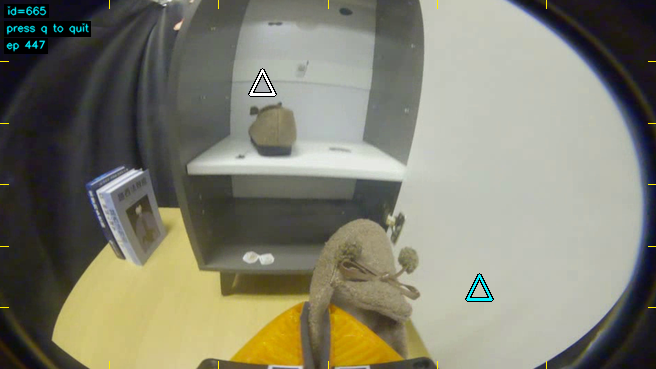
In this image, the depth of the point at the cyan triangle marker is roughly 17.5 cm.
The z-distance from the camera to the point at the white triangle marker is 48.6 cm.
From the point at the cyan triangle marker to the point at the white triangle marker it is 60.3 cm.
